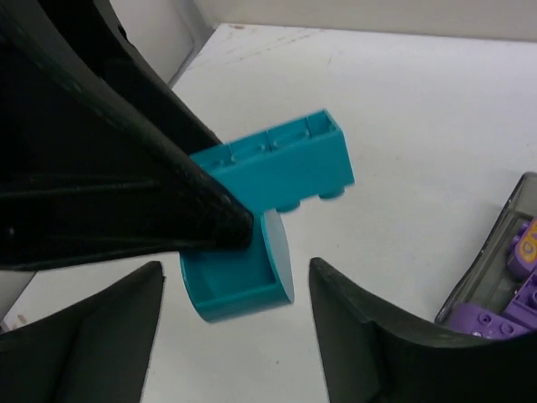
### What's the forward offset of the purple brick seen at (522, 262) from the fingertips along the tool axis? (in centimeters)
Estimated 8.6 centimeters.

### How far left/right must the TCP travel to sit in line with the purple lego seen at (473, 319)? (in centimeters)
Around 19.2 centimeters right.

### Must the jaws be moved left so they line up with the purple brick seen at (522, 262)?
no

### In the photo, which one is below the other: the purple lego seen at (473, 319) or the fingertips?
In the photo, the purple lego seen at (473, 319) is below the fingertips.

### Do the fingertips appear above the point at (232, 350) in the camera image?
Yes.

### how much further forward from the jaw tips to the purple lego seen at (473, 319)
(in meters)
Around 0.043 meters forward.

